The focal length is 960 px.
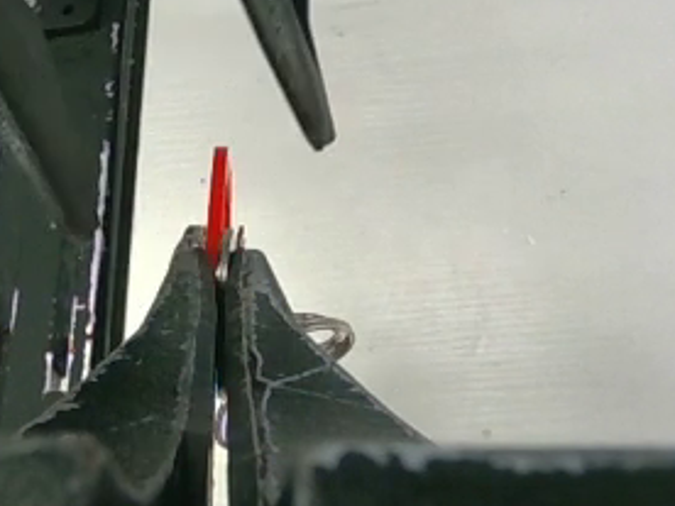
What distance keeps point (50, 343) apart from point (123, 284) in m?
0.041

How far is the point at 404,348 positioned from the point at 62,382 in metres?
0.148

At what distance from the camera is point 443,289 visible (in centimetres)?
40.5

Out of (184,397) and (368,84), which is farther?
(368,84)

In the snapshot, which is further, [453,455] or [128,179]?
[128,179]

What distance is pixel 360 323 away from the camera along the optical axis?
1.329 feet

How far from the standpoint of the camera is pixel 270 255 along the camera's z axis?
1.385 ft

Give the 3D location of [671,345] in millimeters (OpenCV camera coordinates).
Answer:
(126, 34, 385)

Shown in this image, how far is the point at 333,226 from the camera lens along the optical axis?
0.422m

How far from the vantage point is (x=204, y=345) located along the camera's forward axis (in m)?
0.103

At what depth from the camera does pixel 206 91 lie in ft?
1.500

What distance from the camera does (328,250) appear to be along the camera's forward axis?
1.373 ft

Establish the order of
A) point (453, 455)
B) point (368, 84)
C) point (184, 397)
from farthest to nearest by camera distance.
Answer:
point (368, 84), point (184, 397), point (453, 455)

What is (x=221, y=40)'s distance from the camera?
467 mm

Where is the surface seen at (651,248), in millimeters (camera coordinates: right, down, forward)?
(125, -3, 399)

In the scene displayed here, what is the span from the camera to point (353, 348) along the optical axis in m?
0.402

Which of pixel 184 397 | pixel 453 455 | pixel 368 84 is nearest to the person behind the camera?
pixel 453 455

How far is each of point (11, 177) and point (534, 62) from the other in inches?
9.96

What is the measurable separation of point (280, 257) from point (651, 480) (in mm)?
386

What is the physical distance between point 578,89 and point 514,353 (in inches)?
4.84

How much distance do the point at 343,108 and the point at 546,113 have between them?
90mm

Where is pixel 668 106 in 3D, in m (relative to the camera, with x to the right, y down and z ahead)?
(0.141, -0.064, 0.420)

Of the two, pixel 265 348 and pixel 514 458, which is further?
pixel 265 348
